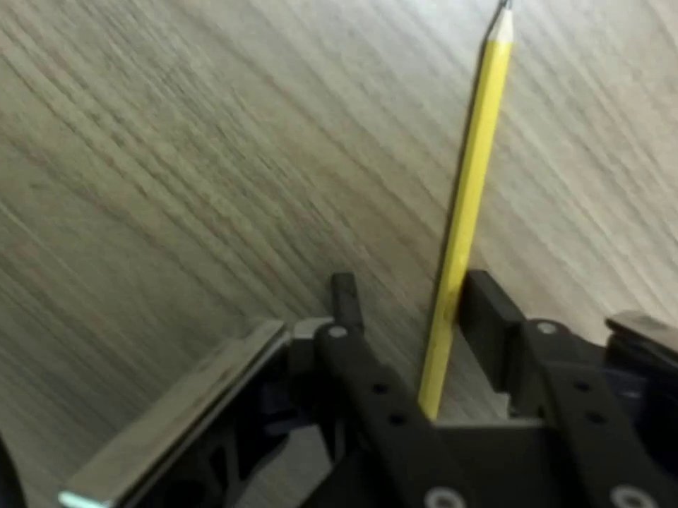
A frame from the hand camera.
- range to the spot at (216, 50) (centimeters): 15
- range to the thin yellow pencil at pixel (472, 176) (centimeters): 15
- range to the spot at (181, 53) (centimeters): 15
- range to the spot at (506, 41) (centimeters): 14
